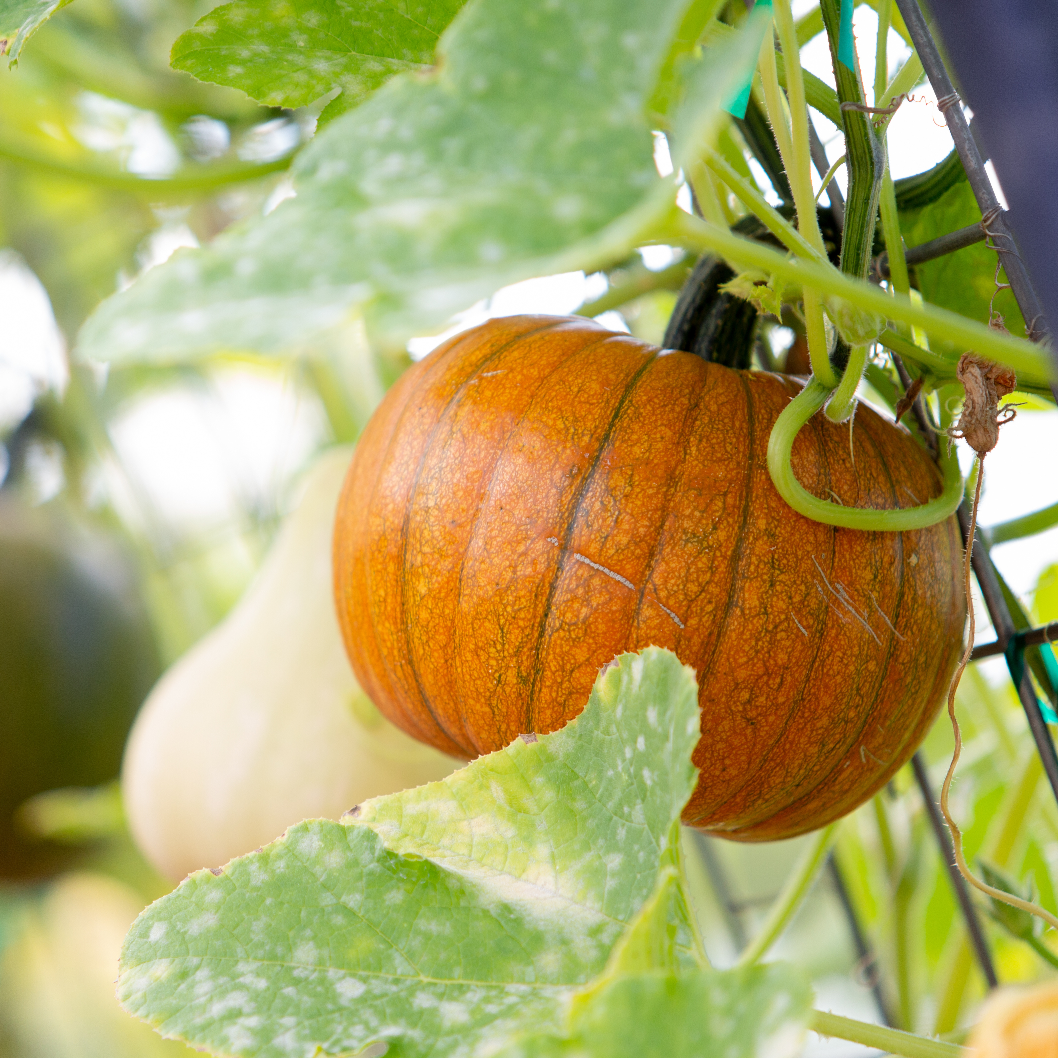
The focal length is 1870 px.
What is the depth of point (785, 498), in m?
0.47
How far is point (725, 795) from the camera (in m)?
0.52
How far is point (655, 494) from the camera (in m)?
0.49
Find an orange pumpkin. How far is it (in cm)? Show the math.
Location: (639, 553)
Edge pixels: (357, 467), (950, 669)
Size in pixels = √((950 − 357)² + (669 − 467)²) = 626 px
Physical size ≈ 16.8 cm
Distance from the camera = focal length × physical size / size in pixels = 1870 × 16.8 / 626 = 50.2 cm
